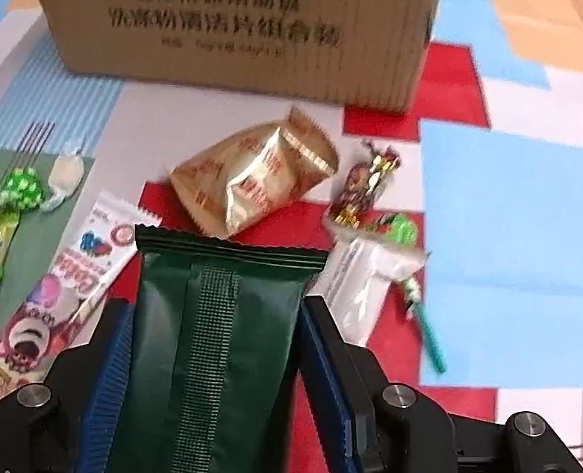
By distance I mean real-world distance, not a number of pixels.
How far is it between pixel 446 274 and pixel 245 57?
0.160 m

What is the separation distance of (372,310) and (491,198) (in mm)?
108

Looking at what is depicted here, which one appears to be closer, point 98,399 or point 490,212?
point 98,399

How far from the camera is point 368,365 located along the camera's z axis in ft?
0.313

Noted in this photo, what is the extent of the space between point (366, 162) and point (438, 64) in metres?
0.121

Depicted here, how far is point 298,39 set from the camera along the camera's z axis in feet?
0.746

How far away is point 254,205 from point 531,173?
171 mm

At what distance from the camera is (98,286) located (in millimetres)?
209

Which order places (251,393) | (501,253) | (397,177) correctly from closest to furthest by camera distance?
(251,393) < (501,253) < (397,177)

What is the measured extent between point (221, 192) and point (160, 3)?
0.370ft

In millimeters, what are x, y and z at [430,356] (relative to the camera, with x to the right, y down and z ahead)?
(64, 55, 200)

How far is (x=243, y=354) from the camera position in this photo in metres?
0.114

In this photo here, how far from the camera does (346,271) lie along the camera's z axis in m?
0.188

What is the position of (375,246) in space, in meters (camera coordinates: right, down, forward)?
(0.035, 0.005, 0.191)

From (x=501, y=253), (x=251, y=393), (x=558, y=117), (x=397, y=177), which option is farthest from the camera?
(x=558, y=117)

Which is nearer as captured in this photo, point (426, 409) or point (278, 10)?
point (426, 409)

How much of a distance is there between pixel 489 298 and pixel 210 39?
202mm

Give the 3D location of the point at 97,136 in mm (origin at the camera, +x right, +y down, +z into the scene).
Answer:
(-118, -60, 259)

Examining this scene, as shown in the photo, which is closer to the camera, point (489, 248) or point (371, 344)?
point (371, 344)

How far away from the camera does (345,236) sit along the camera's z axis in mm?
195

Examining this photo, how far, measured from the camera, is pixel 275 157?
21.2cm

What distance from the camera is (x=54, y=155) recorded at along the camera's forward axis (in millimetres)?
252

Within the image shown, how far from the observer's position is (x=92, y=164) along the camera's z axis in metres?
0.249
